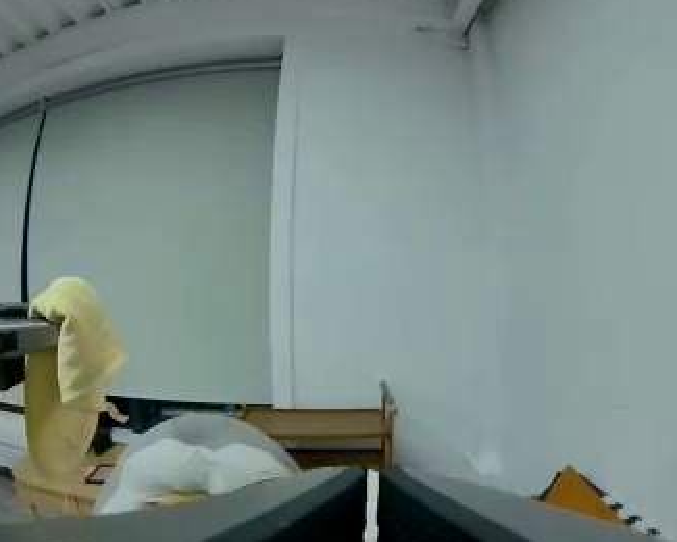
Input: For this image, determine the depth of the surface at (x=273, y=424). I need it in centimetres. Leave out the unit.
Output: 125.8
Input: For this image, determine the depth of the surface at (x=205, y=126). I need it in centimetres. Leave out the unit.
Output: 173.1
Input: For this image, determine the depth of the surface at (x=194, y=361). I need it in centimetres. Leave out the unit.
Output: 161.3
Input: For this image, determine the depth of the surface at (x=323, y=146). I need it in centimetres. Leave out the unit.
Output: 155.5
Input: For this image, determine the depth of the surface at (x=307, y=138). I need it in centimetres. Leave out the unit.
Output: 156.4
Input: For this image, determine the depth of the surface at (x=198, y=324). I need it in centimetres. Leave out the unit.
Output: 162.8
